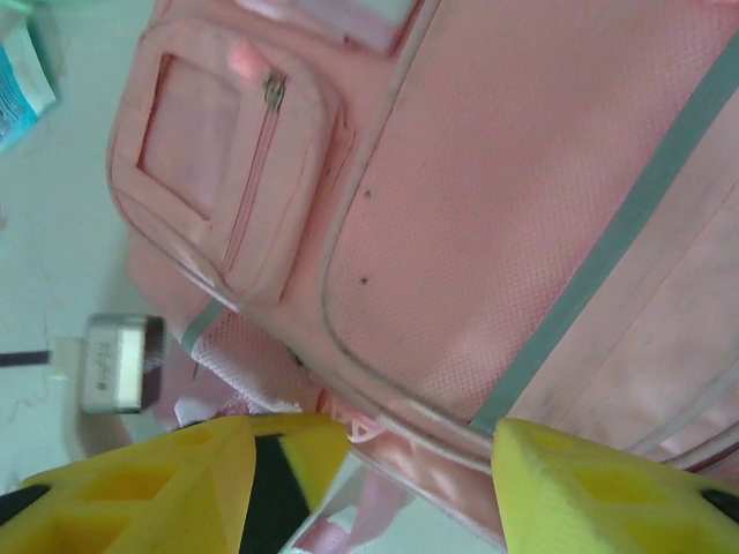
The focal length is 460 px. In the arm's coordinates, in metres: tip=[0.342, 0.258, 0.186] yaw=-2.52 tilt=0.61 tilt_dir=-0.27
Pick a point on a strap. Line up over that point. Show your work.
Strap: pixel (499, 401)
Spot straight below the gripper: (473, 356)
Gap right in the image: about 0.010 m
Gap up in the image: about -0.018 m
Image right, in the arm's axes = (cos(yaw), sin(yaw)) = (cos(-2.52), sin(-2.52)) = (-0.813, -0.582)
Image up, in the arm's axes = (-sin(yaw), cos(yaw)) = (0.582, -0.813)
Move = gap right * image right + gap up * image up = 0.010 * (-0.813, -0.582) + (-0.018) * (0.582, -0.813) = (-0.019, 0.009) m
New position = tip + move = (0.342, 0.258) + (-0.019, 0.009) = (0.323, 0.267) m
Distance to move = sqrt((-0.019)^2 + 0.009^2) = 0.021 m
Lined up before moving (within 0.02 m)? 0.021 >= 0.02, so no
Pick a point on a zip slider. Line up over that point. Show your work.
Zip slider: pixel (275, 81)
Spot straight below the gripper: (473, 356)
Gap right in the image: about -0.098 m
Gap up in the image: about 0.131 m
Image right, in the arm's axes = (cos(yaw), sin(yaw)) = (cos(-2.52), sin(-2.52)) = (-0.813, -0.582)
Image up, in the arm's axes = (-sin(yaw), cos(yaw)) = (0.582, -0.813)
Move = gap right * image right + gap up * image up = -0.098 * (-0.813, -0.582) + 0.131 * (0.582, -0.813) = (0.156, -0.049) m
New position = tip + move = (0.342, 0.258) + (0.156, -0.049) = (0.498, 0.209) m
Distance to move = sqrt(0.156^2 + (-0.049)^2) = 0.164 m
Lined up before moving (within 0.02 m)? 0.164 >= 0.02, so no
